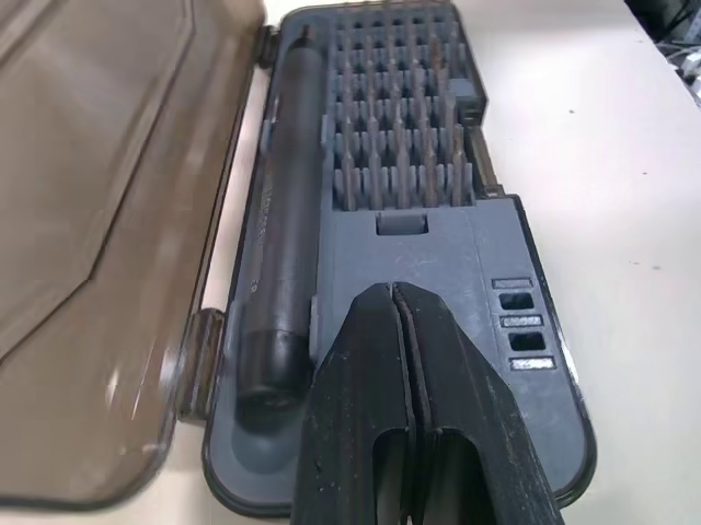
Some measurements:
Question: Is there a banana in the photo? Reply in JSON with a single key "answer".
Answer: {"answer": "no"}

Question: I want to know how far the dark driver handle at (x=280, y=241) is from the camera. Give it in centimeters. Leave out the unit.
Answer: 11.2

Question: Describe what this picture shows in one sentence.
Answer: A black gripper is positioned over a grey tool case on a white surface, with a dark driver handle and rows of small bits held inside the case.

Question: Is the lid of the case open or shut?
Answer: The lid of the case is open.

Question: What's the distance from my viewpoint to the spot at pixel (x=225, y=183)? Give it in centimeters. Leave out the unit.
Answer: 15.0

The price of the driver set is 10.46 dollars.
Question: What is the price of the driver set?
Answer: 10.46 dollars

